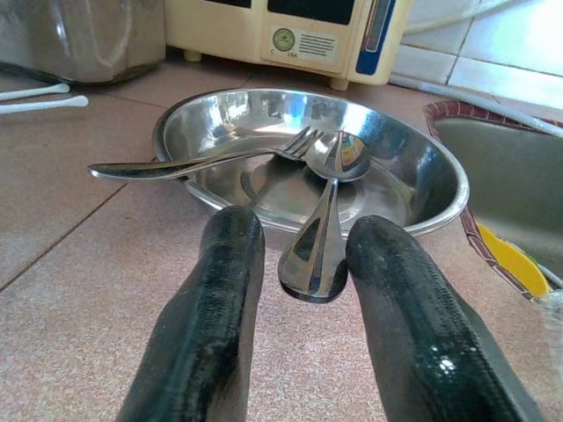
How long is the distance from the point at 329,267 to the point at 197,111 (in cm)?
14.9

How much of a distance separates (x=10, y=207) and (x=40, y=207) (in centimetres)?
1.3

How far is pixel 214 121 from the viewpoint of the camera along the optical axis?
21.7 centimetres

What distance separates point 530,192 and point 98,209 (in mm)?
469

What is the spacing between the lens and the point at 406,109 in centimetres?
35.9

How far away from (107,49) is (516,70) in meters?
0.467

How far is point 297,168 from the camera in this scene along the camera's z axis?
8.75 inches

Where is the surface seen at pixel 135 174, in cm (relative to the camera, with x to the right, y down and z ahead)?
(-6.0, -1.5, 14.3)

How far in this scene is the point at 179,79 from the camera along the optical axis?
324 millimetres

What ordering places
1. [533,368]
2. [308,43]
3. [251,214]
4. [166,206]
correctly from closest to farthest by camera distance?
[251,214] < [533,368] < [166,206] < [308,43]

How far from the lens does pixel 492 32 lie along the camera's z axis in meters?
0.426

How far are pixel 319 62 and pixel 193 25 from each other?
4.76 inches

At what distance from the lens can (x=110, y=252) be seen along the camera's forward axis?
0.150 meters

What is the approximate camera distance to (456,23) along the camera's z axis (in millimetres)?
427

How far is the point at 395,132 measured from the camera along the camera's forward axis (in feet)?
0.769

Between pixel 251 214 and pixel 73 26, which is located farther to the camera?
pixel 73 26

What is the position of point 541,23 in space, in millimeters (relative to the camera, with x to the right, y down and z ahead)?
(304, -221, 414)

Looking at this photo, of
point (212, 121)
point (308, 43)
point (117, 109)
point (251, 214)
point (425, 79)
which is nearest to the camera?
point (251, 214)

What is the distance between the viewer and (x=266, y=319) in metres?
0.135

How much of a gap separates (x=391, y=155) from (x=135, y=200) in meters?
0.158

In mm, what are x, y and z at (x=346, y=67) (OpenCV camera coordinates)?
(57, -131, 323)

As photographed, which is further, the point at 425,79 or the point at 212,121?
the point at 425,79

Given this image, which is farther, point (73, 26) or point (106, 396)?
point (73, 26)
